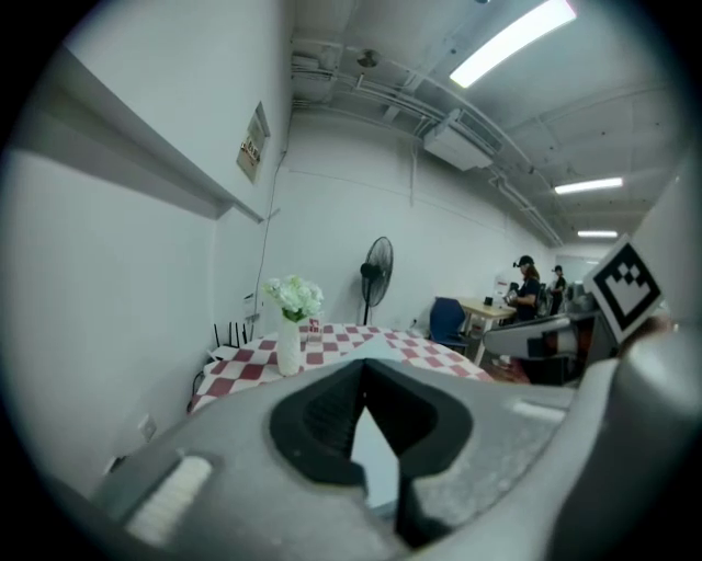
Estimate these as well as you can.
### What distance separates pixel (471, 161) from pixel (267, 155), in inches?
It's about 102.3 inches.

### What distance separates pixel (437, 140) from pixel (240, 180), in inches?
It's about 88.4 inches.

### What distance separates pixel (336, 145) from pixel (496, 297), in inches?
It's about 154.1 inches.

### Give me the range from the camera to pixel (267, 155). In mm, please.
Estimated at 1232 millimetres.

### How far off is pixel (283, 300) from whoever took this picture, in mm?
384 millimetres or so.

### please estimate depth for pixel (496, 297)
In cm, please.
Depth: 286.3 centimetres.

